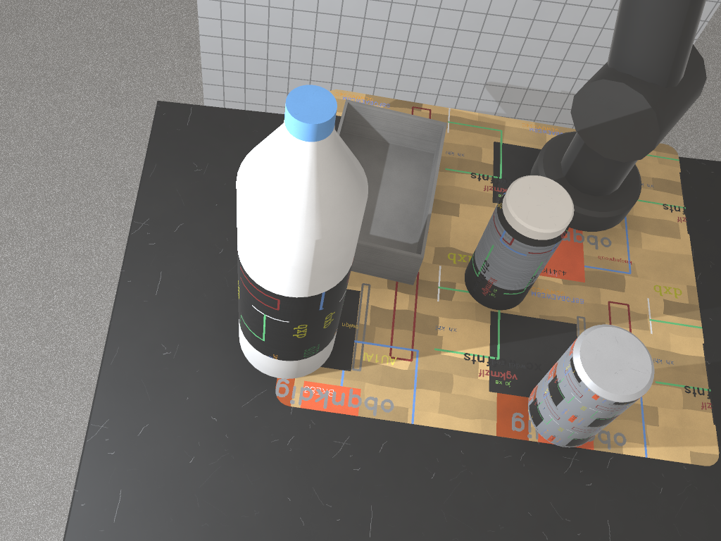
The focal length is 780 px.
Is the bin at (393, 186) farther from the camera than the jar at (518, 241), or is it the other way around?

bin

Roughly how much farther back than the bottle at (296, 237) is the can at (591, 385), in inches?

4.0

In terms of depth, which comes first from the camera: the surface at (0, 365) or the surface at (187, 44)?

surface at (0, 365)

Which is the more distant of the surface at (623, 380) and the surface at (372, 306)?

surface at (372, 306)

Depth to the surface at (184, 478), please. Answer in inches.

25.3

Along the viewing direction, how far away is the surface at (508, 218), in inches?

25.7

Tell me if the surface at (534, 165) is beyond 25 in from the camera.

Yep

